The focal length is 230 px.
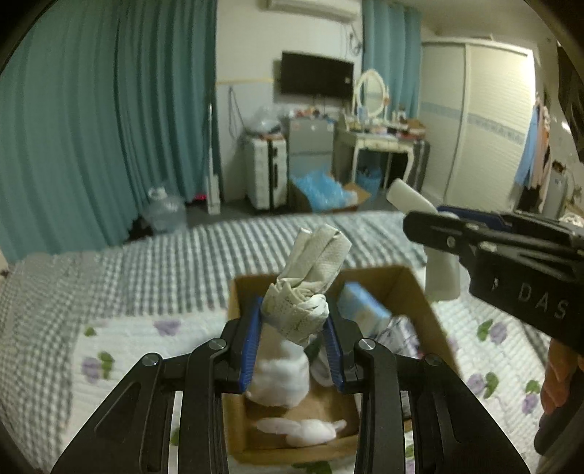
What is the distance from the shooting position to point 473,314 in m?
0.285

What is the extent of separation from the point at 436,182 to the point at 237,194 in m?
2.171

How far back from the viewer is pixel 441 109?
1.703 metres

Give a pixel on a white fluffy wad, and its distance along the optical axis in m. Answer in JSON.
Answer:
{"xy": [281, 379], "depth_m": 0.191}

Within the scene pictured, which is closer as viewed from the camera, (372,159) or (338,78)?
(338,78)

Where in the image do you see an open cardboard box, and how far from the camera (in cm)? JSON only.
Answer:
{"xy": [420, 292], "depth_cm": 22.8}

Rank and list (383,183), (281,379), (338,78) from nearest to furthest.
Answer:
(281,379) → (338,78) → (383,183)

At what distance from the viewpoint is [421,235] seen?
11.2 centimetres

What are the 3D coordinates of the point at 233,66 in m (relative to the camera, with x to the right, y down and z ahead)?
(-0.474, -1.493, 1.402)

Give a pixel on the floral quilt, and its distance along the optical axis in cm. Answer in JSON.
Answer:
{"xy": [117, 350], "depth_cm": 22.4}

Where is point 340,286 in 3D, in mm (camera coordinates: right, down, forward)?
(59, 48, 256)

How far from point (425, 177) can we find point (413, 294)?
2.620m

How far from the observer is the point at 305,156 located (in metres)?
1.691

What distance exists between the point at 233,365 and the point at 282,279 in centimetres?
4.3

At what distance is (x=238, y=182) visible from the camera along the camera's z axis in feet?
6.548

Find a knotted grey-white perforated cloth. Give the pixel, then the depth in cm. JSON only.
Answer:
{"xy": [310, 281], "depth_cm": 9.7}

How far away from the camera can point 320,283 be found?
95 millimetres

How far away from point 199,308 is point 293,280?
0.257m

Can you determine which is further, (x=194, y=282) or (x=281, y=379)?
(x=194, y=282)

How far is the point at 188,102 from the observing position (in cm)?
149.3

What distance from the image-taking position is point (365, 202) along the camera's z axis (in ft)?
6.760

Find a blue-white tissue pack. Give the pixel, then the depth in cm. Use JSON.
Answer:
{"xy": [365, 306], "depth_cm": 21.3}
